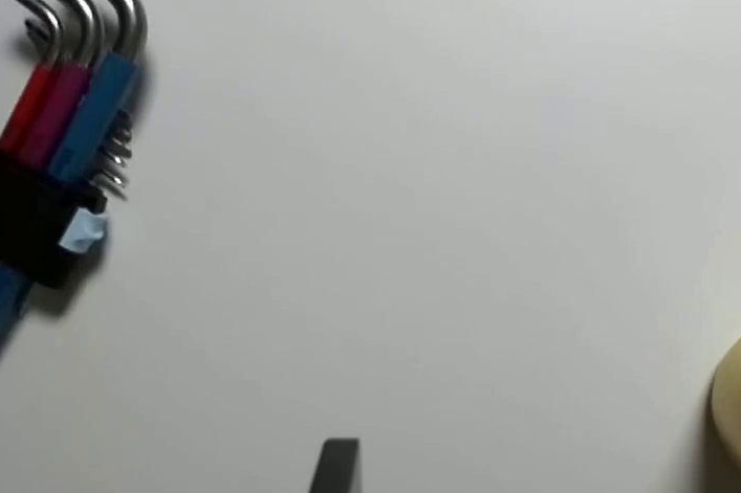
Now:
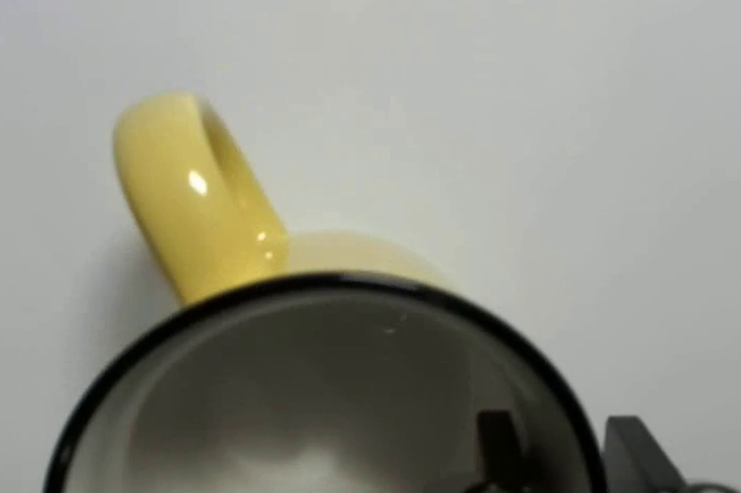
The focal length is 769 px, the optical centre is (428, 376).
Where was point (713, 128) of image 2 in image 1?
out of view
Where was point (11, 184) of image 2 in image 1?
[649, 366]
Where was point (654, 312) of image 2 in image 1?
out of view
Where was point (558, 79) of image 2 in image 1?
out of view
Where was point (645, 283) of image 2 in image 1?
out of view
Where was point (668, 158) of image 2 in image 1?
out of view
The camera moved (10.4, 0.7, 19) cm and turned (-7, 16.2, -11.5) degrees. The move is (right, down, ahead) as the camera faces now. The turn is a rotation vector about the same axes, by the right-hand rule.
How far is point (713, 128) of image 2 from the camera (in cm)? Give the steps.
Match in image 1: out of view, so can't triangulate
Depth by eye ≈ 20.1 cm
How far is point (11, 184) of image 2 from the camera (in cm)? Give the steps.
Match in image 1: (649, 366)
Lens distortion: small
With the camera's turn undone = (649, 366) rotated by (7, -16.2, 11.5) degrees = (435, 295)
Disparity in x = 435 − 11 = 424 px
Pixels from centre = 435 − 428 = 7 px
Depth = (focal length × move right − pixels from centre × move ahead) ÷ disparity = (769 × 10.4 − 7 × 19) ÷ 424 = (7997.6 − 133) ÷ 424 = 7864.6 ÷ 424 = 18.5 cm
